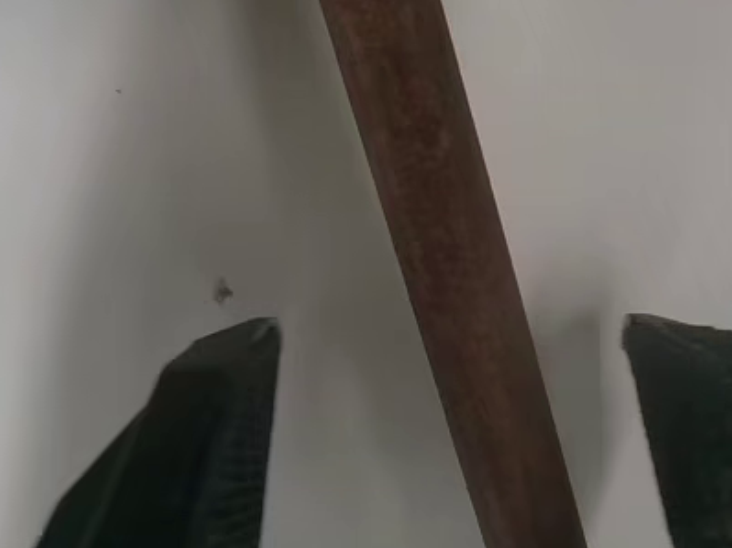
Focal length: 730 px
Which one's further back, the spot at pixel [301, 160] or the pole at [441, 252]?
A. the spot at pixel [301, 160] B. the pole at [441, 252]
-> A.
Is the spot at pixel [222, 391] less than 100 mm from the camera?
A. Yes B. No
-> A.
Straight-line distance, the spot at pixel [391, 411] to the pole at [441, 252]?
A. 36 mm B. 103 mm C. 175 mm D. 61 mm
-> A.
How far off is the spot at pixel [76, 512] from whoever took this picture?
A. 106 mm B. 43 mm C. 67 mm
-> C.
So how far is the spot at pixel [76, 512] from the spot at pixel [162, 266]?
A. 38 mm B. 25 mm C. 59 mm
-> C.
Could you work out the distance between the spot at pixel [527, 59] and the spot at pixel [222, 391]?
A. 74 mm B. 120 mm
-> A.
how far apart the spot at pixel [301, 160] and the spot at pixel [327, 244]
-> 14 mm
How far does the camera sit from the spot at pixel [162, 266]?
A. 121 mm B. 337 mm C. 202 mm
-> A.
